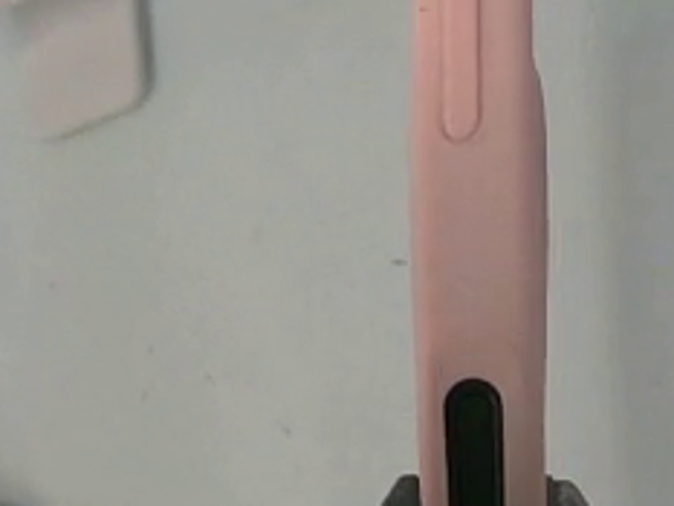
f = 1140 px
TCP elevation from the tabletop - 151 millimeters
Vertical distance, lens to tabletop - 278 millimeters
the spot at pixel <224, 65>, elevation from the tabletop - 0 millimeters
